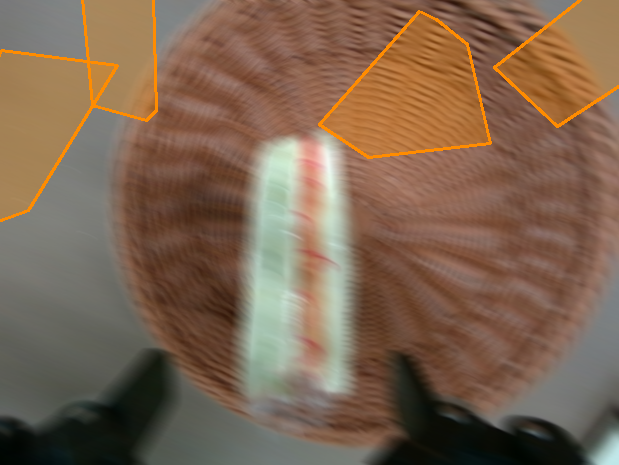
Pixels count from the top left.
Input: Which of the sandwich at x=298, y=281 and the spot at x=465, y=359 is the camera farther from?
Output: The spot at x=465, y=359.
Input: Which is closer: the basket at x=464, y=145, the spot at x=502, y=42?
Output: The spot at x=502, y=42.
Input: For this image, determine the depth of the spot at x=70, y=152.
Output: ~27.1 cm.
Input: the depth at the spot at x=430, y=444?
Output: ~8.9 cm.
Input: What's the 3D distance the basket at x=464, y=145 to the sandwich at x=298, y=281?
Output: ~14.7 cm.
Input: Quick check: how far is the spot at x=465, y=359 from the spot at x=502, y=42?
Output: ~19.8 cm.
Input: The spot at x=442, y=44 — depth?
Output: ~21.5 cm.
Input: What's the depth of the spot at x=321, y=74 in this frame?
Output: ~24.0 cm.
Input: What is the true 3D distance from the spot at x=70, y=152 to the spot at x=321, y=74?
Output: ~19.0 cm.
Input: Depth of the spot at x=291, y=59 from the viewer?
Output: ~23.7 cm.
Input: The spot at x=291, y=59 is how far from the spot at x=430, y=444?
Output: ~22.3 cm.
